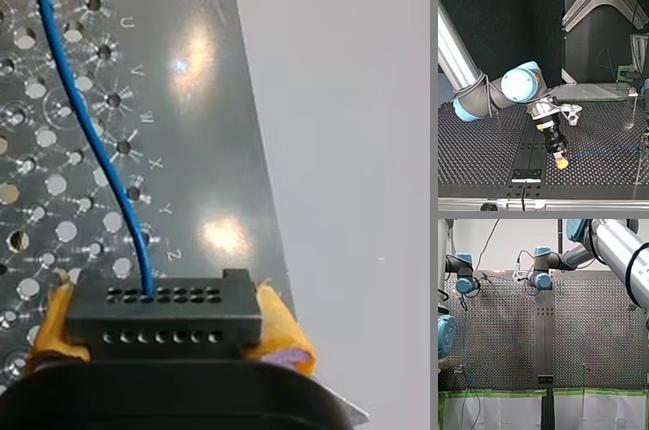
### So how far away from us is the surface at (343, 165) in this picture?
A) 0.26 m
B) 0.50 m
A

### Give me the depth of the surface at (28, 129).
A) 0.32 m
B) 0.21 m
B

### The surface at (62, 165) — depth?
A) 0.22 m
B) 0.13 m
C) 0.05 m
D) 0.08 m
A

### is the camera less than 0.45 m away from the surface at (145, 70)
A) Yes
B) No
A

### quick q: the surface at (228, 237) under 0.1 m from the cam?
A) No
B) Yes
A

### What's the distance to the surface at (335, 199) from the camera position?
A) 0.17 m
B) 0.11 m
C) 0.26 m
C

